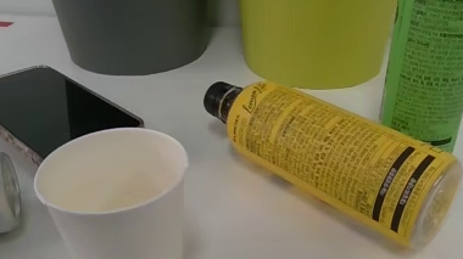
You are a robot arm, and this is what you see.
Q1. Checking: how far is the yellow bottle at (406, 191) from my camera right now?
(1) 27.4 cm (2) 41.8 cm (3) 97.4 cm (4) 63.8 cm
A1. (1)

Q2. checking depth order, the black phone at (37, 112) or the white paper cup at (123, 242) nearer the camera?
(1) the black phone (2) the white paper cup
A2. (2)

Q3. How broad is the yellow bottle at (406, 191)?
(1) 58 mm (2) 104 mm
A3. (1)

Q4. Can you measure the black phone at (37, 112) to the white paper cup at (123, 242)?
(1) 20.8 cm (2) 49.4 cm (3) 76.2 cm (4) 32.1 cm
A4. (1)

